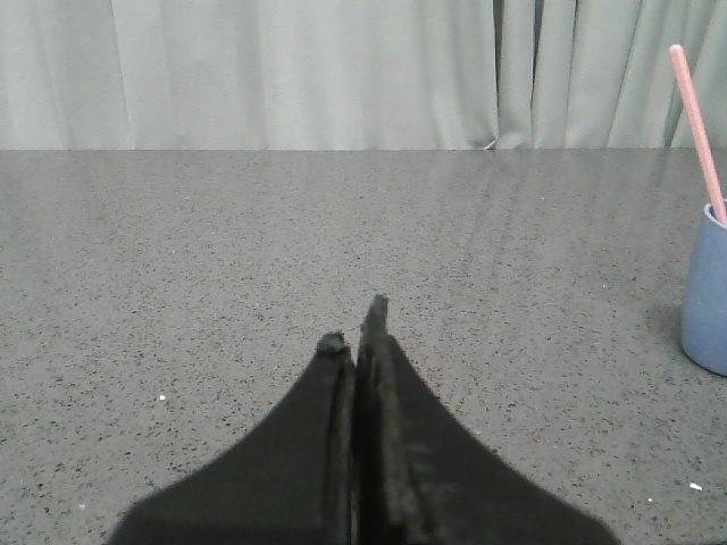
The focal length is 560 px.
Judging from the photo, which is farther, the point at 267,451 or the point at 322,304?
the point at 322,304

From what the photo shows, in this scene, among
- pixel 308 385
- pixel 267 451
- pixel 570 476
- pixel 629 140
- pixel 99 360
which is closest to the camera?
pixel 267 451

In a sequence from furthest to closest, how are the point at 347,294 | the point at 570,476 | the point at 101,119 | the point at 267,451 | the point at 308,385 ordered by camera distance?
the point at 101,119, the point at 347,294, the point at 570,476, the point at 308,385, the point at 267,451

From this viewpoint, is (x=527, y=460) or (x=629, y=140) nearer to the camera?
(x=527, y=460)

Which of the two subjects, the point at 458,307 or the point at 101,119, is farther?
the point at 101,119

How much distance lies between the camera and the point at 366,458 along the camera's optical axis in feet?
0.302

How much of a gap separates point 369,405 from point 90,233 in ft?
1.738

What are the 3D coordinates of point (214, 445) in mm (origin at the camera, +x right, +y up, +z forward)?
(-85, -112, 316)

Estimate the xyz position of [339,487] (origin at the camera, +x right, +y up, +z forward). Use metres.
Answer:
(-0.003, -0.033, 0.076)

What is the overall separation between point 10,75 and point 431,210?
1.888ft

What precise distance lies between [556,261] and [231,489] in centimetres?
50.3

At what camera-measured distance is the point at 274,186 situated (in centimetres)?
68.2

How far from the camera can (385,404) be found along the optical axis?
88mm

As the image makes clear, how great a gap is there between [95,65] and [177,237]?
1.099 ft

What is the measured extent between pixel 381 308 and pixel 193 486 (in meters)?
0.077

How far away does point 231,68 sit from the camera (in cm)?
75.3

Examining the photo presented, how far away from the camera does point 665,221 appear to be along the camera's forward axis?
24.29 inches

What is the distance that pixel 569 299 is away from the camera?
1.529 feet

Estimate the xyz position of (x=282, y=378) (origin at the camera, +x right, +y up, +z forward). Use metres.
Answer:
(-0.054, -0.087, 0.368)

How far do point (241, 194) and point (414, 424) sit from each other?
597mm

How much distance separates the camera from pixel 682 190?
70.6 centimetres

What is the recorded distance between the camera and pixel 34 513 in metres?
0.275

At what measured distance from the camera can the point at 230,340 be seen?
0.404 m
